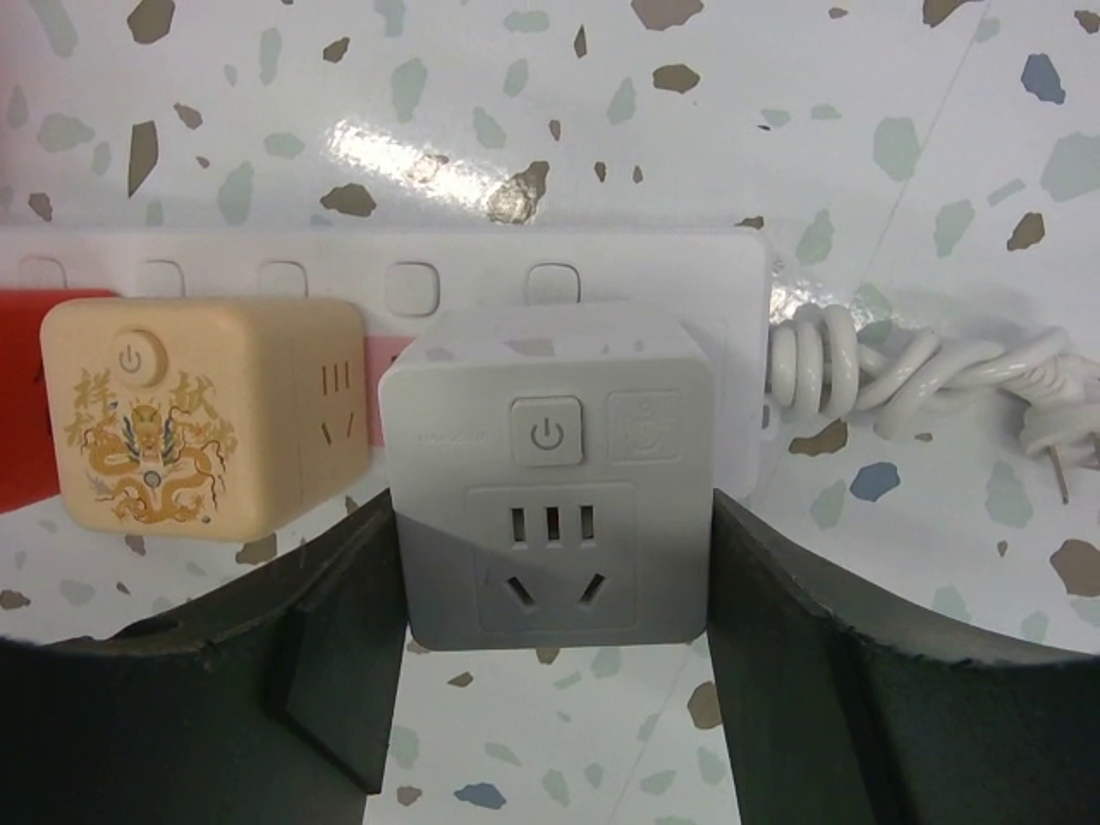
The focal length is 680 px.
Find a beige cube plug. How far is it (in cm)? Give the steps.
Position in the image: (208, 416)
Endpoints: (204, 300), (206, 539)
Apparent size = √((206 - 204)² + (539 - 300)²) = 239 px
Actual size ≈ 5.5 cm
Distance = focal length × actual size / apparent size = 680 × 5.5 / 239 = 15.6 cm
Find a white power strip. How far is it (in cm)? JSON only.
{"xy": [708, 275], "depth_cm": 18.7}
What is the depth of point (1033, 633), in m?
0.222
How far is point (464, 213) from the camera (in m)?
0.223
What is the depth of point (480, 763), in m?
0.260
